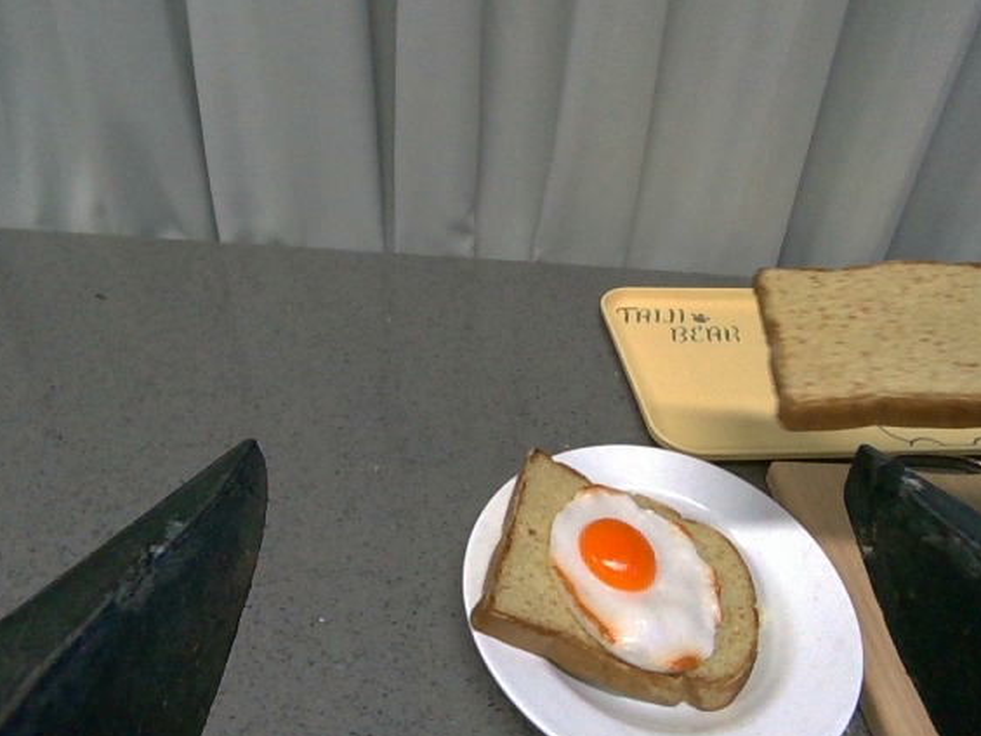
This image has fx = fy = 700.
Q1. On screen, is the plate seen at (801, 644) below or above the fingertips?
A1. Below.

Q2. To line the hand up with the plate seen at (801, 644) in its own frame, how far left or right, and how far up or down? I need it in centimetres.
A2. 15.0 centimetres right, then 24.3 centimetres down.

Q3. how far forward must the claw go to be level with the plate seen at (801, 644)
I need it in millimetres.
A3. 147 millimetres.

